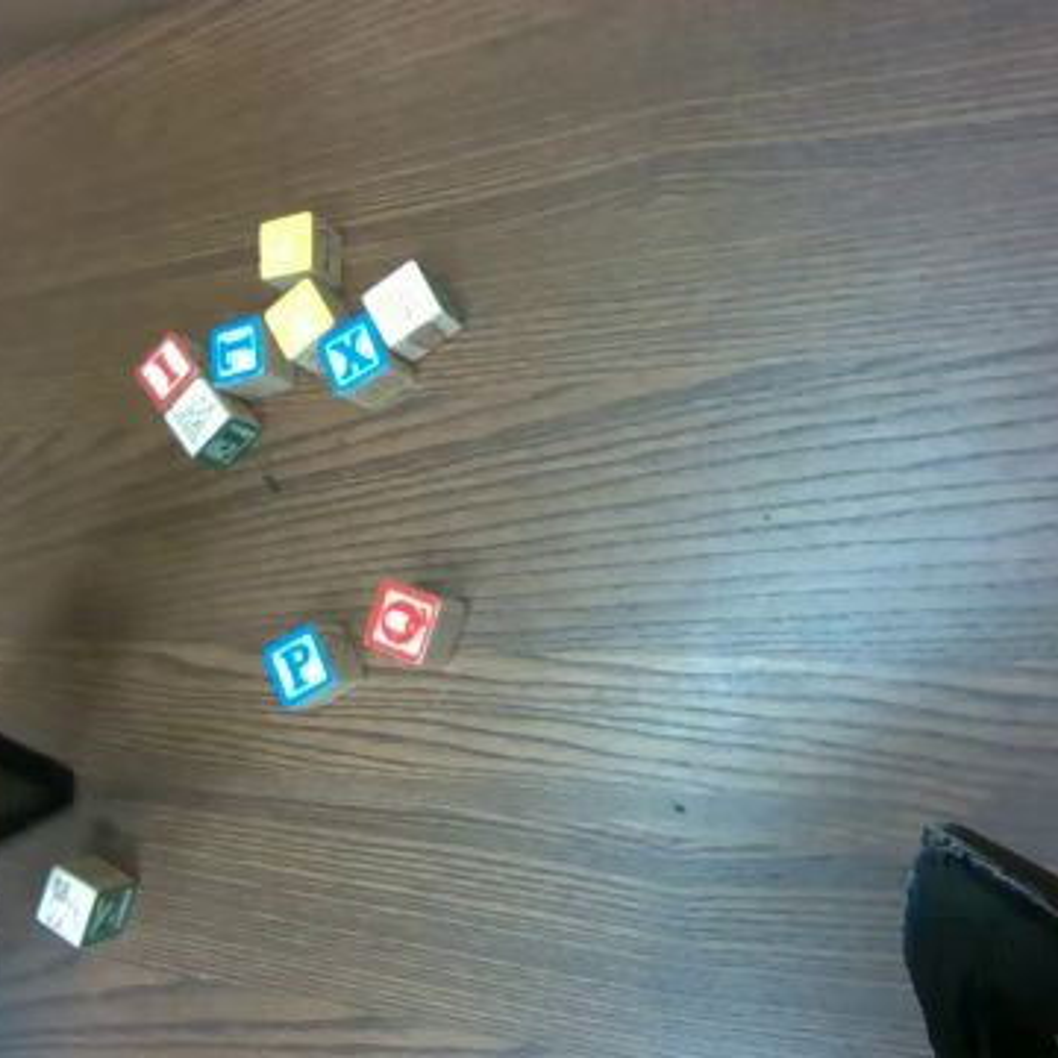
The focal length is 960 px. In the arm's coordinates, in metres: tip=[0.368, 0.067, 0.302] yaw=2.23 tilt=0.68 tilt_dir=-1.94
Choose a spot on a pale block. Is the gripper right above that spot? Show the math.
Pale block: at (304, 254)
Spot straight below the gripper: (745, 712)
Error right in the image ≈ -0.192 m
Error up in the image ≈ 0.212 m
Image right, in the arm's axes = (cos(yaw), sin(yaw)) = (cos(2.23), sin(2.23)) = (-0.612, 0.790)
Image up, in the arm's axes = (-sin(yaw), cos(yaw)) = (-0.790, -0.612)
Move = error right × image right + error up × image up = -0.192 × (-0.612, 0.790) + 0.212 × (-0.790, -0.612) = (-0.050, -0.281) m
Goal = tip + move = (0.368, 0.067) + (-0.050, -0.281) = (0.318, -0.214) m
Length of the move = √((-0.050)² + (-0.281)²) = 0.285 m
Lined up (within 0.02 m)? 0.285 ≥ 0.02, so no
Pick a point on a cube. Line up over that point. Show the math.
Cube: at (86, 900)
Spot straight below the gripper: (745, 712)
Error right in the image ≈ -0.308 m
Error up in the image ≈ -0.098 m
Image right, in the arm's axes = (cos(yaw), sin(yaw)) = (cos(2.23), sin(2.23)) = (-0.612, 0.790)
Image up, in the arm's axes = (-sin(yaw), cos(yaw)) = (-0.790, -0.612)
Move = error right × image right + error up × image up = -0.308 × (-0.612, 0.790) + (-0.098) × (-0.790, -0.612) = (0.266, -0.183) m
Goal = tip + move = (0.368, 0.067) + (0.266, -0.183) = (0.634, -0.116) m
Length of the move = √(0.266² + (-0.183)²) = 0.323 m
Lined up to begin with (within 0.02 m)? 0.323 ≥ 0.02, so no
